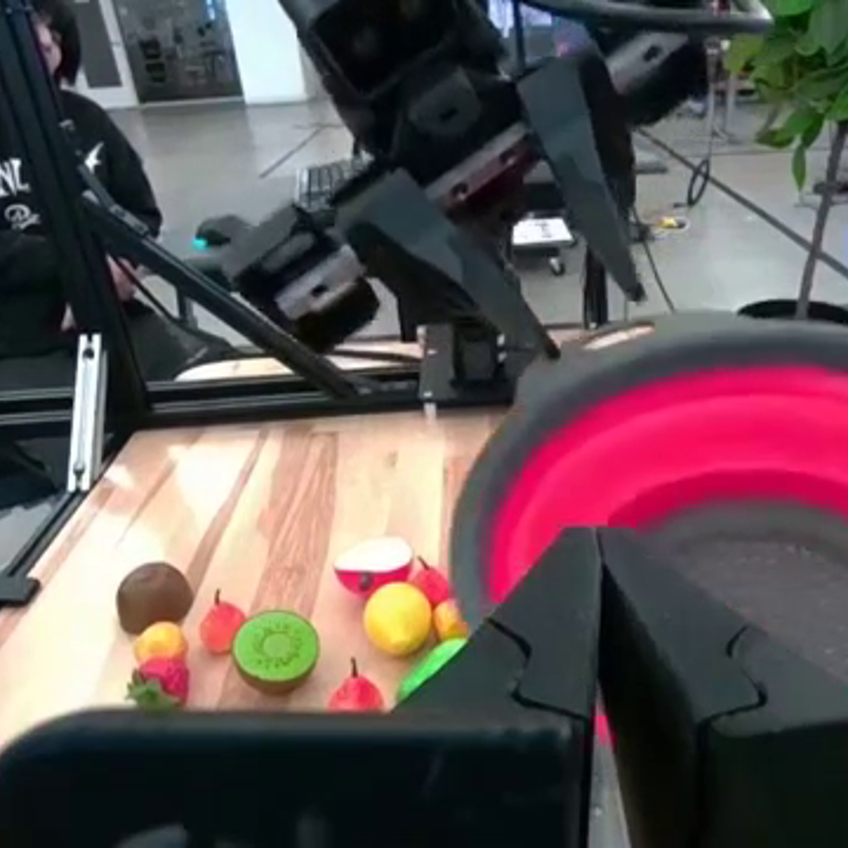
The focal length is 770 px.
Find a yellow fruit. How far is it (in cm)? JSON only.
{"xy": [399, 615], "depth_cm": 48.0}
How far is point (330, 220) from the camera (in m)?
0.26
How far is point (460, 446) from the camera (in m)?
0.72
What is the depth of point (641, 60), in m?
0.26
